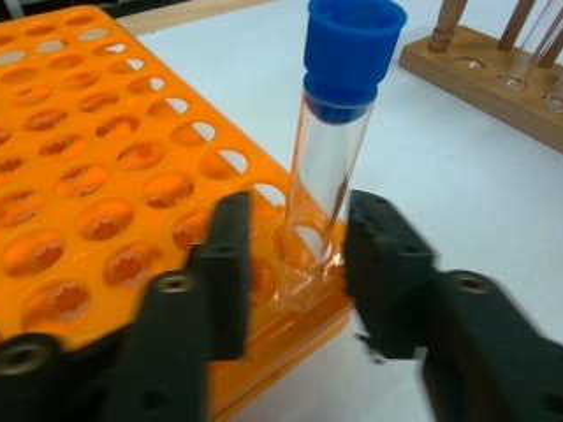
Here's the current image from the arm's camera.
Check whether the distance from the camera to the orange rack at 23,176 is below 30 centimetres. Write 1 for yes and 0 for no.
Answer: 1
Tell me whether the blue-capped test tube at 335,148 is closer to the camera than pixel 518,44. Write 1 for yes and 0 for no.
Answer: 1
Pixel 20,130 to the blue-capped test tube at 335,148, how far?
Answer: approx. 13.6 centimetres
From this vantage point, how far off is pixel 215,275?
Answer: approx. 7.3 centimetres
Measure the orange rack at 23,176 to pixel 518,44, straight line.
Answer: approx. 34.6 centimetres
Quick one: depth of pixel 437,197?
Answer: approx. 19.9 centimetres
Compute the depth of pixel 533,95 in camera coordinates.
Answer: approx. 23.9 centimetres
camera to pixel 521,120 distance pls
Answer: approx. 23.6 centimetres
